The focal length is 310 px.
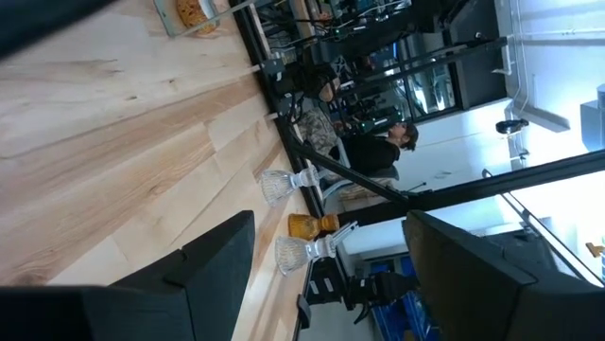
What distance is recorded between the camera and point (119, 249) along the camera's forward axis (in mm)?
247

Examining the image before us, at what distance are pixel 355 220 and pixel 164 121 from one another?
0.56 m

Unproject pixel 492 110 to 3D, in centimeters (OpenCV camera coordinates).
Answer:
(262.0, -88.3, 424.5)

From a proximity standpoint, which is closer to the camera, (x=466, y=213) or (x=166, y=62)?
(x=166, y=62)

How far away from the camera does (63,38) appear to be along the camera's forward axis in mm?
250

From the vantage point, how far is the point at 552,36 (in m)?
3.27

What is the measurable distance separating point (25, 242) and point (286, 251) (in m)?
0.41

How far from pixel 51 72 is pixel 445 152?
479.4 cm

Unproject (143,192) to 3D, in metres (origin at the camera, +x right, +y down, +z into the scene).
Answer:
(-0.153, 0.018, 0.287)

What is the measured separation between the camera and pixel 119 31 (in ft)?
1.03

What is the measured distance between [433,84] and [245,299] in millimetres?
4729

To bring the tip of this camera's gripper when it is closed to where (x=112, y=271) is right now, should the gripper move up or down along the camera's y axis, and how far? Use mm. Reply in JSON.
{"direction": "down", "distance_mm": 57}

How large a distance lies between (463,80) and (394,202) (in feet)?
14.28

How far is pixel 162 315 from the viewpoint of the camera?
5.0 centimetres

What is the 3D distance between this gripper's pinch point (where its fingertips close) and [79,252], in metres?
0.20

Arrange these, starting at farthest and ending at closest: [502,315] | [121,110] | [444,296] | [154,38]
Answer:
1. [154,38]
2. [121,110]
3. [444,296]
4. [502,315]

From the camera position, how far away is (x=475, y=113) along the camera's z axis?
14.108 feet

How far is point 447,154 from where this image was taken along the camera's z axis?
4.45 metres

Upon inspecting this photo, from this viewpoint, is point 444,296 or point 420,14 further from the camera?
point 420,14

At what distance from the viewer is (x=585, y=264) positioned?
8.768ft

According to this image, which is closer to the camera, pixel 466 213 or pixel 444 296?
pixel 444 296

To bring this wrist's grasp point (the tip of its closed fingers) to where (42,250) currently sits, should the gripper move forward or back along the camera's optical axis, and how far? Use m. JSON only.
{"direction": "forward", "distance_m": 0.084}

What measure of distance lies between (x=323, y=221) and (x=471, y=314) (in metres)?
0.58

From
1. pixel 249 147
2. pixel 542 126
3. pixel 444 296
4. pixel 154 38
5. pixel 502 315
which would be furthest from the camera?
pixel 542 126

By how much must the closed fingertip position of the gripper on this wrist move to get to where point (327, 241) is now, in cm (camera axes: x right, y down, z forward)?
(3.0, 10.1, 43.7)

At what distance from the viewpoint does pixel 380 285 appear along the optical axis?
88.7 centimetres

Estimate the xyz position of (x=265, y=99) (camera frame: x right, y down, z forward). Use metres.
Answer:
(-0.092, -0.169, 0.704)
